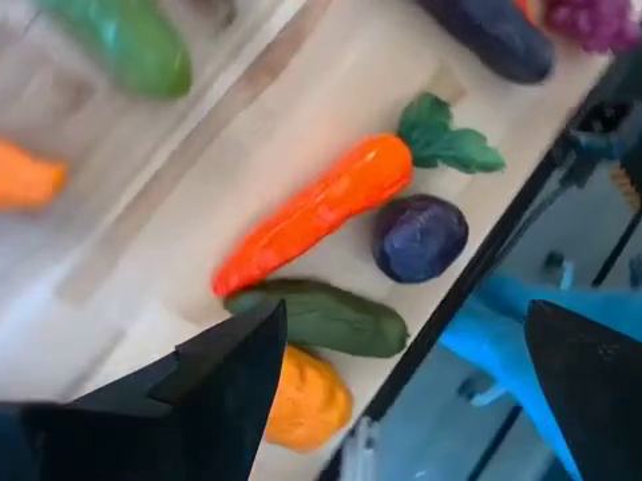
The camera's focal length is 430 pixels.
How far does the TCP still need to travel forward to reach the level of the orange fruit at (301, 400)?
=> The orange fruit at (301, 400) is 11.3 cm ahead.
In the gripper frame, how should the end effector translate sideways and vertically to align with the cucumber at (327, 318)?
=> The alignment correction needed for the cucumber at (327, 318) in gripper coordinates is 4.2 cm to the left and 8.3 cm down.
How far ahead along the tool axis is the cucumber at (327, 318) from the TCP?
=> Still 14.6 cm.
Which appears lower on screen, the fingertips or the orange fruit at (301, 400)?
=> The orange fruit at (301, 400) is lower in the 2D image.
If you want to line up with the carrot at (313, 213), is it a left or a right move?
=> Looks like left.
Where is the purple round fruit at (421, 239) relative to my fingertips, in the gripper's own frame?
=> Go 1.9 cm to the right, 3.8 cm down and 16.8 cm forward.
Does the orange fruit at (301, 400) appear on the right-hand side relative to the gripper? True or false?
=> False.
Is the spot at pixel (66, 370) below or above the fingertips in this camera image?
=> The spot at pixel (66, 370) appears below the fingertips in the camera image.
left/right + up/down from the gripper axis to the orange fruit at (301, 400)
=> The sideways and vertical offset from the gripper's axis to the orange fruit at (301, 400) is 5.5 cm to the left and 11.9 cm down.
